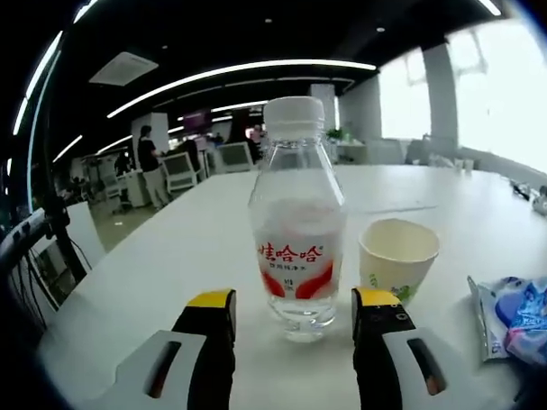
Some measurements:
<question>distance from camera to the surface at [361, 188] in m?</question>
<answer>~0.52 metres</answer>
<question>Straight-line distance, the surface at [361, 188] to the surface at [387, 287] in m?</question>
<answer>~0.46 metres</answer>
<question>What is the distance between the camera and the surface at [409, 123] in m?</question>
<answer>~2.74 metres</answer>
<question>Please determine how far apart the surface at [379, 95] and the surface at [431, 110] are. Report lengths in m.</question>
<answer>~1.92 metres</answer>
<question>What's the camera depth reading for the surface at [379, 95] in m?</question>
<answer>~3.58 metres</answer>
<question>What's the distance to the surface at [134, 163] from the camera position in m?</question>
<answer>~4.14 metres</answer>
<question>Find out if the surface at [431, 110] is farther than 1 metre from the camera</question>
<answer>yes</answer>
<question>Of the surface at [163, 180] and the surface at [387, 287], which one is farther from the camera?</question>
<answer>the surface at [163, 180]</answer>
